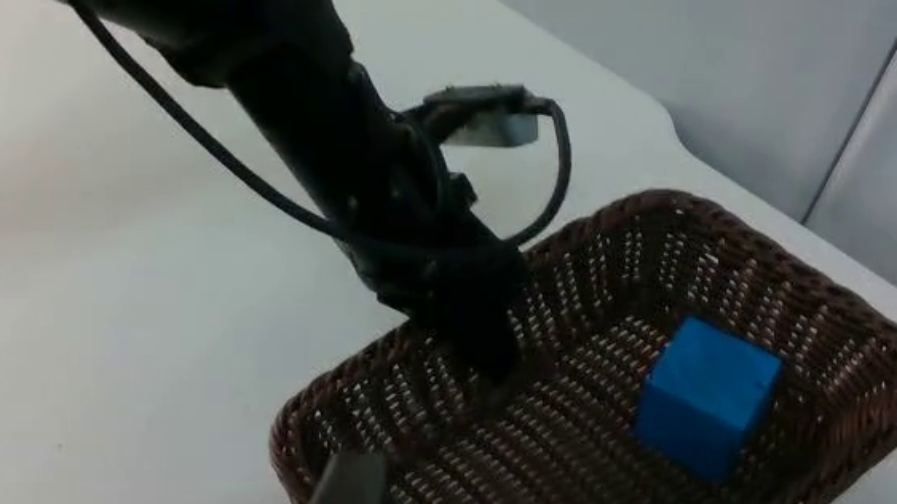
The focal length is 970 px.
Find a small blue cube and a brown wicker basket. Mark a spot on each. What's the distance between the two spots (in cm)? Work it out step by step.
Small blue cube: pixel (707, 394), depth ≈ 52.1 cm
Brown wicker basket: pixel (530, 501), depth ≈ 53.7 cm
Difference across the image ≈ 11.0 cm
Depth difference = 53.7 - 52.1 = 1.6 cm
Total distance = √(difference across the image² + depth difference²) = √(11.0² + 1.6²) = 11.1 cm
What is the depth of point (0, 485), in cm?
54.6
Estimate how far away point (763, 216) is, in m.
0.699
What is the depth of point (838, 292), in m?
0.540
